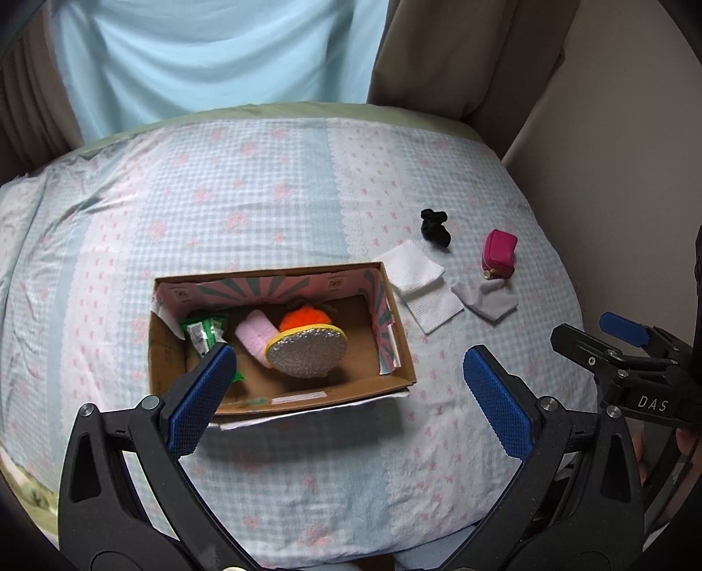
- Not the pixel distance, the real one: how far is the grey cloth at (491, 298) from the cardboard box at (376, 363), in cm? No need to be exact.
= 26
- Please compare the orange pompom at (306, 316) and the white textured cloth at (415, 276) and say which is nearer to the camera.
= orange pompom
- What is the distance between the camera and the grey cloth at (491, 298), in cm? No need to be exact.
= 46
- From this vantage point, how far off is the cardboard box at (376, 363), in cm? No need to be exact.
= 39
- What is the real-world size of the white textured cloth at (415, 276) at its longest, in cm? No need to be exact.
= 16
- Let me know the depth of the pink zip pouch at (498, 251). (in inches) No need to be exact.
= 19
